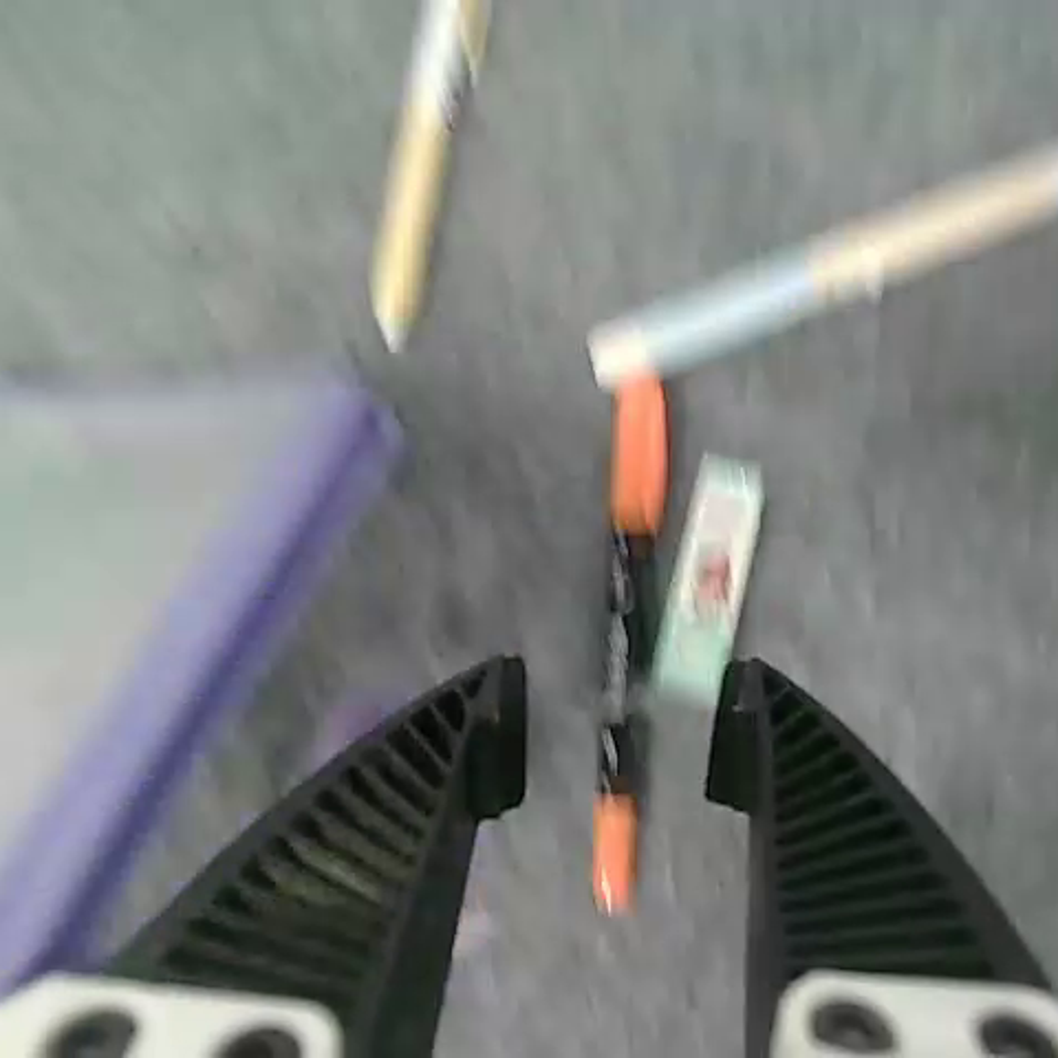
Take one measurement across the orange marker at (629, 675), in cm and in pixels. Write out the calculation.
Actual size ~ 13.9 cm
Endpoints: (617, 914), (644, 379)
Size in pixels = sqrt((644 - 617)**2 + (914 - 379)**2) = 536 px
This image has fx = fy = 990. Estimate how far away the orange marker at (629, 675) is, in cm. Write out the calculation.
Distance from the camera = focal length * actual size / size in pixels = 990 * 13.9 / 536 = 25.7 cm
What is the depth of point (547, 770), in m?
0.265
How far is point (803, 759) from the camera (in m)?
0.109
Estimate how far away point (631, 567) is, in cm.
25.9
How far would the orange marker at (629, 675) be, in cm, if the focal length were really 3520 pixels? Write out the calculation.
Distance from the camera = focal length * actual size / size in pixels = 3520 * 13.9 / 536 = 91.3 cm
